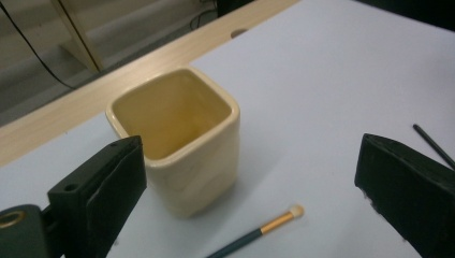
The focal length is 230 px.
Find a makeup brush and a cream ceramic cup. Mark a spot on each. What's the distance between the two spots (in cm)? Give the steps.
Makeup brush: at (296, 212), depth: about 22.9 cm
Cream ceramic cup: at (177, 110), depth: about 22.7 cm
Gap in the image plane: about 15.4 cm
Depth gap = 22.9 - 22.7 = 0.2 cm
Total distance = sqrt(gap in the image plane^2 + depth gap^2) = sqrt(15.4^2 + 0.2^2) = 15.4 cm
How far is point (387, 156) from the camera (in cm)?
7.6
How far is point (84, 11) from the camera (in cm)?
120.1
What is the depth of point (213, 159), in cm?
17.7
